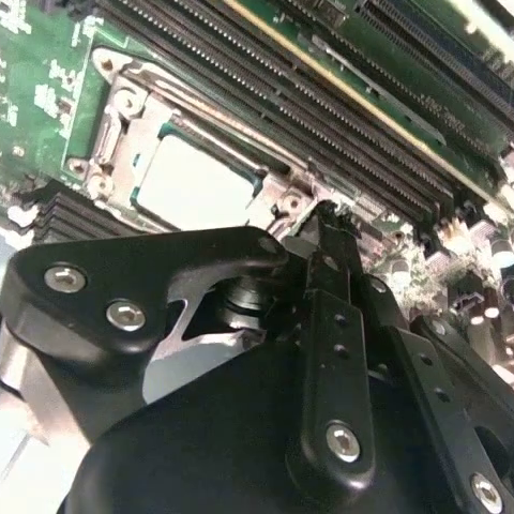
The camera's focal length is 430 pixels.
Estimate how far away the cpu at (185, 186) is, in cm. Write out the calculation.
Real span: about 4.1 cm
Edges: (150, 165), (242, 220)
Span in pixels = sqrt((242 - 150)^2 + (220 - 165)^2) = 107 px
Depth = focal length * real span / span in pixels = 430 * 4.1 / 107 = 16.5 cm
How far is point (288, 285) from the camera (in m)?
0.12
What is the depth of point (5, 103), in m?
0.17
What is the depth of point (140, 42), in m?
0.14
